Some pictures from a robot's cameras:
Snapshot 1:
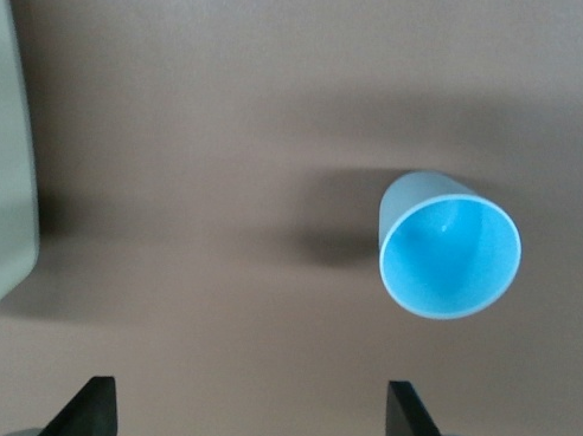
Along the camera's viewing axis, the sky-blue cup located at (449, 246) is 32.0 centimeters out.
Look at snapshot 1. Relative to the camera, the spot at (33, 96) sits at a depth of 31.3 centimeters.
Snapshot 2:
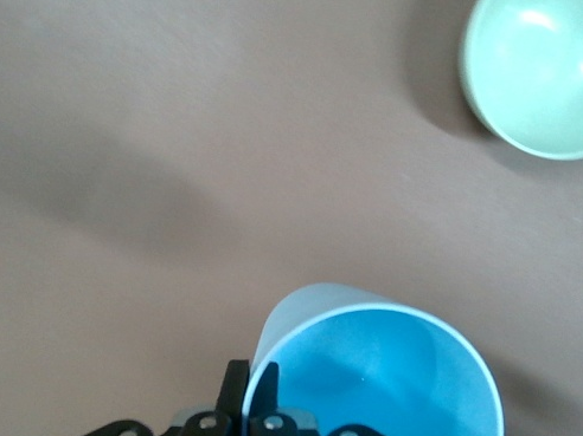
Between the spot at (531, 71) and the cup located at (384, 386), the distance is 26.5 centimeters.
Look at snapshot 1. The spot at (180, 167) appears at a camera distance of 32.8 centimeters.
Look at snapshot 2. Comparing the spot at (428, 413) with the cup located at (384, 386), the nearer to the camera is the spot at (428, 413).
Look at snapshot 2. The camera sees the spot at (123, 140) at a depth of 34.0 centimeters.
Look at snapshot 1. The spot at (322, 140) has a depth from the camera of 31.8 centimeters.
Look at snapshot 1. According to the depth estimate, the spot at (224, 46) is 29.7 centimeters from the camera.
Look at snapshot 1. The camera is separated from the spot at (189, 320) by 37.8 centimeters.
